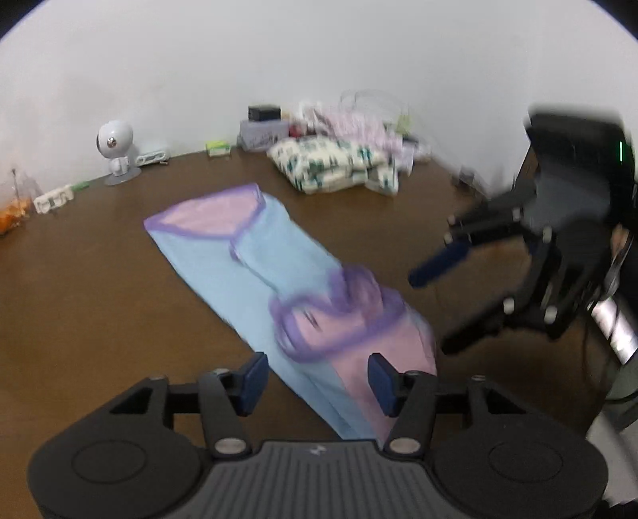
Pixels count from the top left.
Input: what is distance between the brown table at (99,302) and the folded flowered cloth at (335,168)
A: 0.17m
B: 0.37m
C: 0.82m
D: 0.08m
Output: B: 0.37m
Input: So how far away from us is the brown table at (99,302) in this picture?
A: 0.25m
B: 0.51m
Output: A: 0.25m
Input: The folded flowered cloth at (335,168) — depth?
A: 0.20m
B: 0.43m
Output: B: 0.43m
